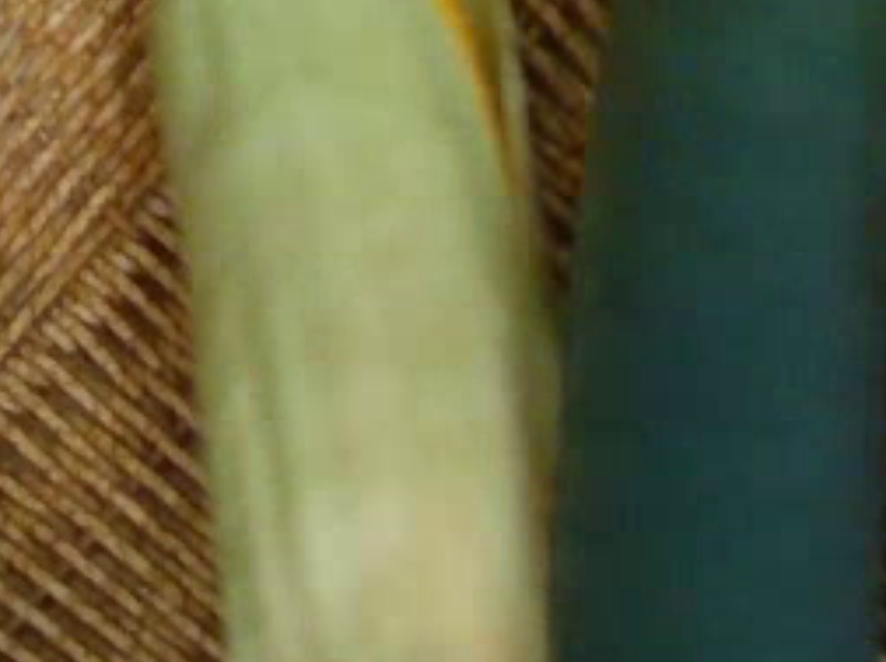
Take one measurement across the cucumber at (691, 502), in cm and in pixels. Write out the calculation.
Actual span ≈ 3.6 cm
Edges: (563, 495), (885, 514)
Apparent span = √((885 − 563)² + (514 − 495)²) = 323 px
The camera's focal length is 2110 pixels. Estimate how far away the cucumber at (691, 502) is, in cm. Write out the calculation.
Distance = focal length × actual span / apparent span = 2110 × 3.6 / 323 = 23.5 cm
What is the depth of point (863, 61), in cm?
24.9
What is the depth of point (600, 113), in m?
0.261
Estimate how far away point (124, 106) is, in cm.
29.0
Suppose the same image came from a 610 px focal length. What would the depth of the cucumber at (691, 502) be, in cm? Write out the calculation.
Distance = focal length × actual span / apparent span = 610 × 3.6 / 323 = 6.8 cm
